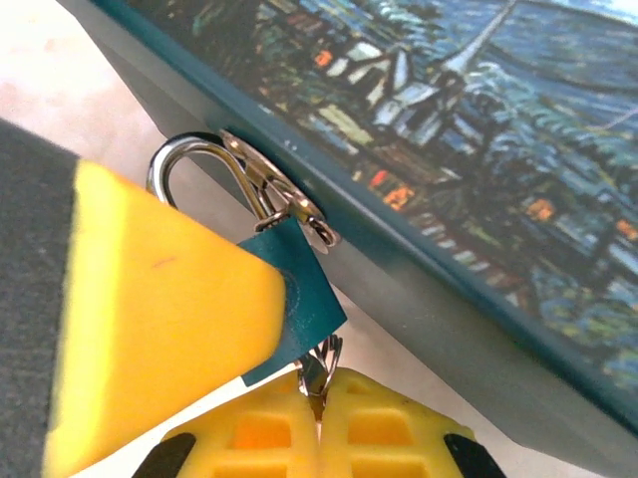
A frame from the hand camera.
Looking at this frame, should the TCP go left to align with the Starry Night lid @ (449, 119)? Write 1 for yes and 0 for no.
0
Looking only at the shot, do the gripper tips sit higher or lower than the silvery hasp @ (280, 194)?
Lower.
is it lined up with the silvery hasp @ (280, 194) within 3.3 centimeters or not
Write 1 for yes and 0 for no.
0
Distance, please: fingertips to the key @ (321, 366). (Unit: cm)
1.3 centimeters.
